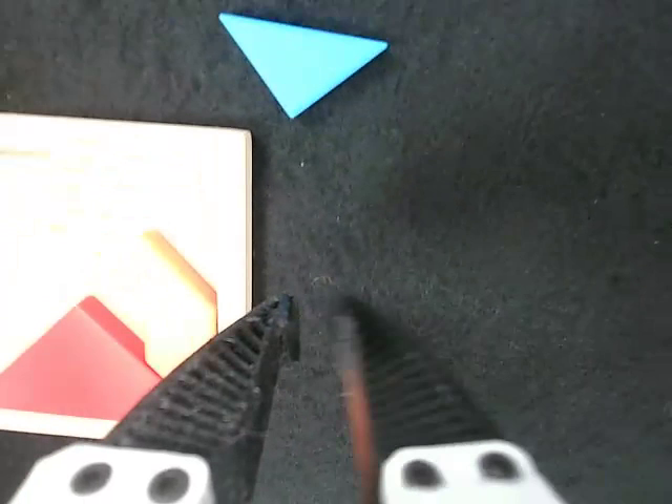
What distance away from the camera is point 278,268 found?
16.6cm

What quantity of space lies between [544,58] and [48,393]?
20.4cm

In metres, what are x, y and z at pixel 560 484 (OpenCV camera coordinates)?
(0.091, 0.095, 0.188)

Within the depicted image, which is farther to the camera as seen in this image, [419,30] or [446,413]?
[419,30]

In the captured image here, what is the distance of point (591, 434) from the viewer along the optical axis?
0.181m

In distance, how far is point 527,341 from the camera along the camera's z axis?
170mm

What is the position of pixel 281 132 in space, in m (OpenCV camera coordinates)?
(-0.015, -0.035, 0.151)

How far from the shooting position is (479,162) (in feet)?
0.495

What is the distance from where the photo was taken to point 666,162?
148mm

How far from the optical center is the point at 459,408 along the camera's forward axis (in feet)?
0.300

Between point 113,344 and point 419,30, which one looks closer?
point 419,30

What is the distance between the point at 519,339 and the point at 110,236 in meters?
0.146

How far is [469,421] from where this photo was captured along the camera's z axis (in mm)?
88

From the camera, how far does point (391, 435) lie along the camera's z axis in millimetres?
85

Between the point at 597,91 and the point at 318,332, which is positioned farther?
the point at 318,332

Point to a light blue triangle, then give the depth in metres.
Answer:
(305, 58), 0.135 metres

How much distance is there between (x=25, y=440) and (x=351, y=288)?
0.486ft

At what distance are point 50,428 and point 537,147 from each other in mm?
200
